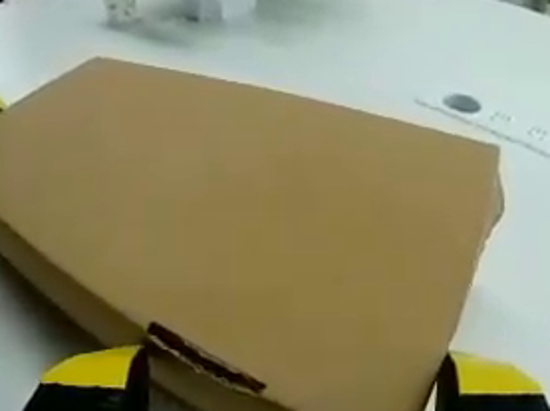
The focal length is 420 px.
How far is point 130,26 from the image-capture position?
26.54 inches

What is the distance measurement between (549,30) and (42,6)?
126.6 centimetres

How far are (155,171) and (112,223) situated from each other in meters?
0.031

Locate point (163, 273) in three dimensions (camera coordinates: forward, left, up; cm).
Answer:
(12.8, 3.5, -2.2)

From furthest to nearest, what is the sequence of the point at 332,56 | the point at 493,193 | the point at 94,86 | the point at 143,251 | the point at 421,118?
the point at 332,56, the point at 421,118, the point at 94,86, the point at 493,193, the point at 143,251

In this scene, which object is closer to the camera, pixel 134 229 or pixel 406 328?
pixel 406 328

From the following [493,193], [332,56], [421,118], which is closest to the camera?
[493,193]

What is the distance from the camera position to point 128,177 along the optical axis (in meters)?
0.165

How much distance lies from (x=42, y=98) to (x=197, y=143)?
13.4 centimetres

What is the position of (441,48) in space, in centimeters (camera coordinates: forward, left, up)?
(52.2, -23.4, 21.5)

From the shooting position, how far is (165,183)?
0.526 ft

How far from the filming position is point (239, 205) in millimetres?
150

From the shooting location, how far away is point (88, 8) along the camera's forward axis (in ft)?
2.755

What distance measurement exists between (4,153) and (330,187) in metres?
0.176

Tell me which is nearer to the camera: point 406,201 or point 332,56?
point 406,201

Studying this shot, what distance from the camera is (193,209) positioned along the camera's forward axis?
150 mm

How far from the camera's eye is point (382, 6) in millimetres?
696

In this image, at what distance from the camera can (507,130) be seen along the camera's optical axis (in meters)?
0.360

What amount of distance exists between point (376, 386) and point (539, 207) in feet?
0.837

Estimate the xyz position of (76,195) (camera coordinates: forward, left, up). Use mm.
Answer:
(159, 82, 3)

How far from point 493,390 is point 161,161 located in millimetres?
146

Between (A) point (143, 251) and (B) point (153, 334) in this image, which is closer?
(B) point (153, 334)

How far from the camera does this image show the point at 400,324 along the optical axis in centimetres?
11.1
